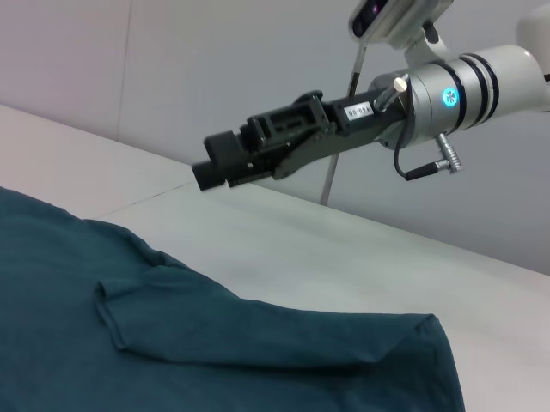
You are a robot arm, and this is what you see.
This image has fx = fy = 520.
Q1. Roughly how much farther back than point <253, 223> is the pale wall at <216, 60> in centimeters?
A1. 14.0

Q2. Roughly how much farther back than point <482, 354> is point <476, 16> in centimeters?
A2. 20.1

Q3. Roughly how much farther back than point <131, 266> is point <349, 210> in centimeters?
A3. 31.4

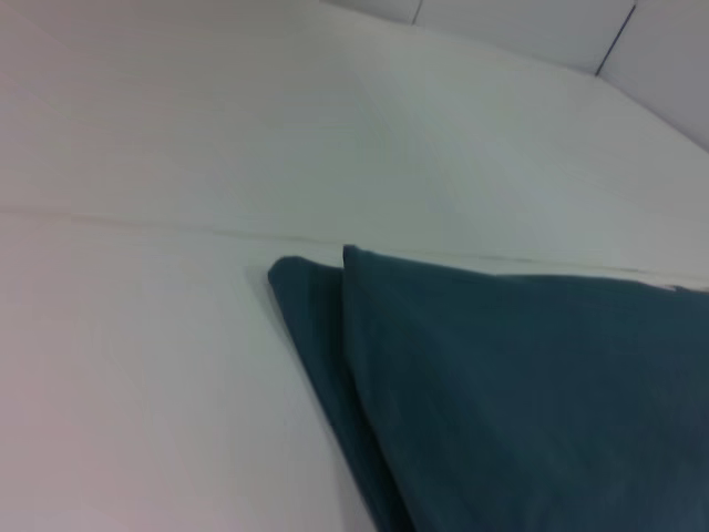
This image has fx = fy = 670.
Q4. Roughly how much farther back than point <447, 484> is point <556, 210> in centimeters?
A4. 30.9

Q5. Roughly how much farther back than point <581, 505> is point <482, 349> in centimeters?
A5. 7.0

